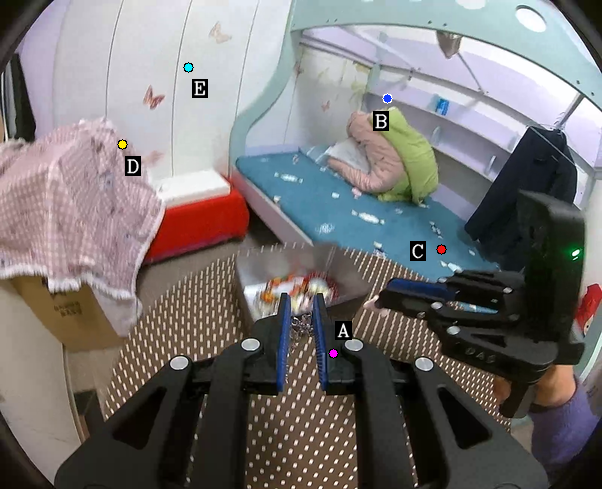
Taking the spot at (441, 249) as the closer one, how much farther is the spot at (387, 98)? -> ~510mm
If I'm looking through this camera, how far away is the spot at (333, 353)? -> ~76mm
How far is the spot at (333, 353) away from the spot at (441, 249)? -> ~1170mm
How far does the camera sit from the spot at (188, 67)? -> ~870mm
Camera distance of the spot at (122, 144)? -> ~719mm
